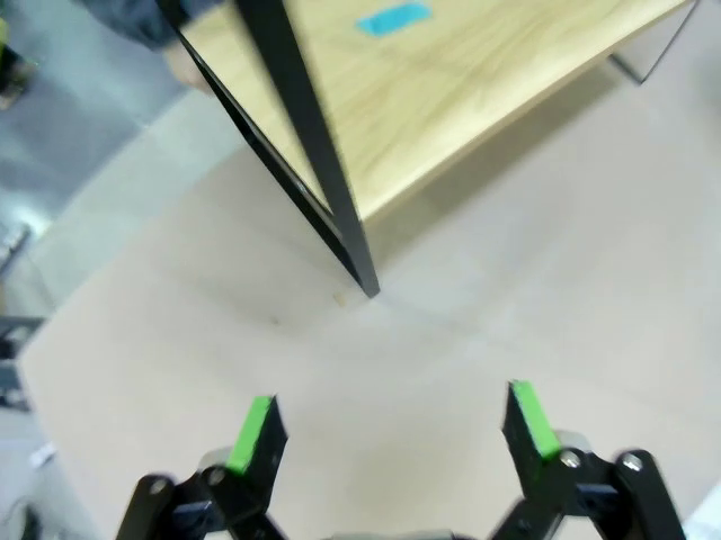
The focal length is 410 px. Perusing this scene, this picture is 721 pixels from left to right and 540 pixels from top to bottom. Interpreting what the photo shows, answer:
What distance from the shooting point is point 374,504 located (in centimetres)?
30.5

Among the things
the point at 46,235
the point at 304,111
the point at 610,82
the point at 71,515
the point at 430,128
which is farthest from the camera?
the point at 46,235

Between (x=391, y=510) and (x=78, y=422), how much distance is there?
0.331 m

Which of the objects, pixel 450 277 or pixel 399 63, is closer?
pixel 399 63

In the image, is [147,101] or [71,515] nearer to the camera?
[71,515]

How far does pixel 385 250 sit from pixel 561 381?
0.623ft

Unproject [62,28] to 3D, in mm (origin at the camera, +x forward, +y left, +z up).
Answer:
(1444, 1614, 1332)

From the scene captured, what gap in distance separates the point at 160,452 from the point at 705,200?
61.6cm

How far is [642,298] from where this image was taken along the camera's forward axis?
31.7 cm

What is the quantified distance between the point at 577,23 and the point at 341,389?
32.5 centimetres

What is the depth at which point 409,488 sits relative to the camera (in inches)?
12.03

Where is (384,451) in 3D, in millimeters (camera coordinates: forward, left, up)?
(314, -17, -143)

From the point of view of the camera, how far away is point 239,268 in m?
0.359

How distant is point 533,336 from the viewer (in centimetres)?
32.2

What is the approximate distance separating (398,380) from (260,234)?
17.8 cm

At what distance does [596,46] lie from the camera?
19.5cm

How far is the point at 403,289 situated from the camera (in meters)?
0.341

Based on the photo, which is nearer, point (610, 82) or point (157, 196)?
point (610, 82)

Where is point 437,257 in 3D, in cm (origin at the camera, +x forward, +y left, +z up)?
(34.4, -6.3, 1.7)

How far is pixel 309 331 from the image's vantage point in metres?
0.341

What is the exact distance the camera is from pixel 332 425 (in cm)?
32.2

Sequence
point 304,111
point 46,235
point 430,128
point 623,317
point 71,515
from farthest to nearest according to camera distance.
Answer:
1. point 46,235
2. point 71,515
3. point 623,317
4. point 430,128
5. point 304,111

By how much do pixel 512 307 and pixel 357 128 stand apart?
0.687 feet
